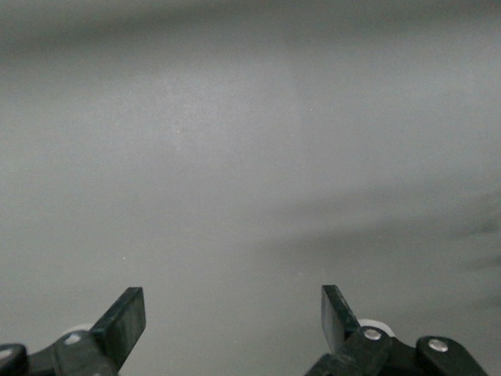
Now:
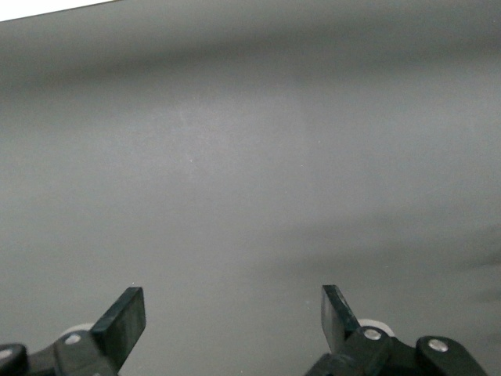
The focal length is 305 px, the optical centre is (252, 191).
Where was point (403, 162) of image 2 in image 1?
[398, 129]
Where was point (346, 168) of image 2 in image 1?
[339, 136]
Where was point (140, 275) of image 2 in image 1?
[130, 251]
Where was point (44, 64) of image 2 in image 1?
[14, 28]
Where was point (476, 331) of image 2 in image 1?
[468, 299]
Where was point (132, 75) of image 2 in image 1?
[112, 40]
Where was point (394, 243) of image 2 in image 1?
[388, 213]
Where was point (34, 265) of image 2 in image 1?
[20, 243]
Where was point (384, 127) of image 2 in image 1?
[379, 92]
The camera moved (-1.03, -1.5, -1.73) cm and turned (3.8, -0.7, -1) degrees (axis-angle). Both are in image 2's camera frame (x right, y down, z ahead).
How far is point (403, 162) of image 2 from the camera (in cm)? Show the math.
Same point in image 1: (398, 129)
Lens distortion: small
Without the rotation = (398, 129) rotated by (-3.8, 0.7, 1) degrees = (402, 152)
Disparity in y = 152 - 162 = -10 px
Pixels from centre = 152 - 191 = -39 px
Depth = (focal length · move down - pixels from centre · move ahead) / disparity = (305 · (-1.5) - (-39) · (-1.73)) / (-10) = (-457.5 - 67.47) / (-10) = -524.97 / (-10) = 52.5 cm
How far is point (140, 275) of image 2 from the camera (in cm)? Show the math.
Same point in image 1: (130, 251)
Lens distortion: small
Without the rotation = (130, 251) rotated by (-3.8, 0.7, 1) degrees = (131, 270)
Disparity in x = 131 - 140 = -9 px, too small to triangulate
Estimated depth ≈ 56.5 cm
